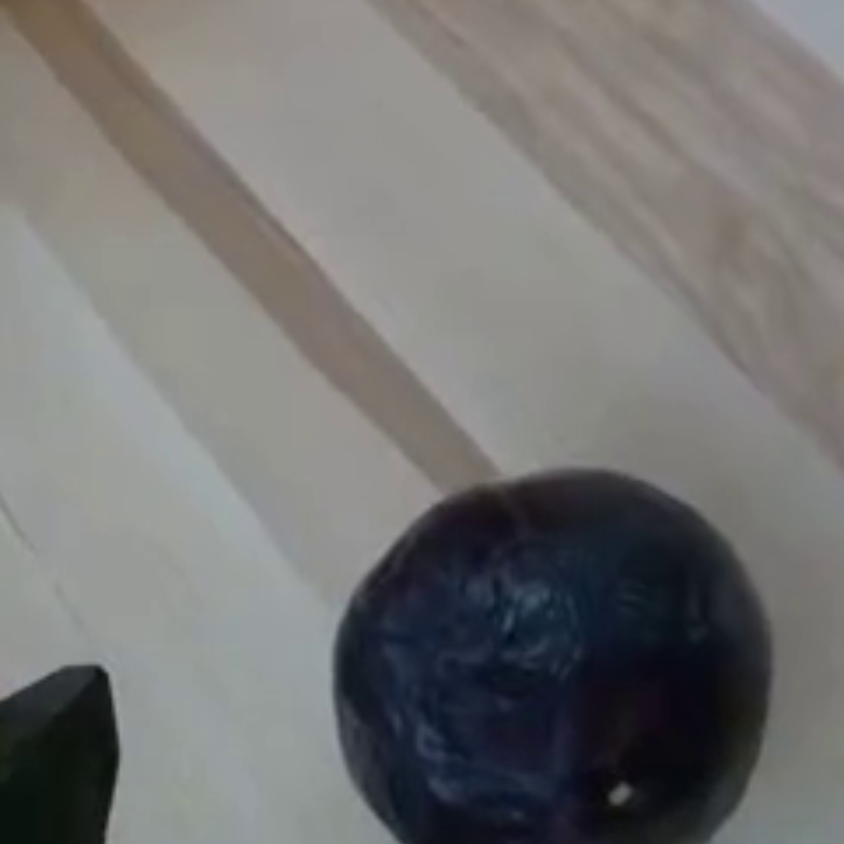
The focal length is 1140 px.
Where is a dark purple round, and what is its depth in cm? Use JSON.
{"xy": [551, 639], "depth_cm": 15.5}
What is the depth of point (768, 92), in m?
0.20
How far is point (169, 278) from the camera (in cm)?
24.5
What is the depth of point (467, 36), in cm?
22.3
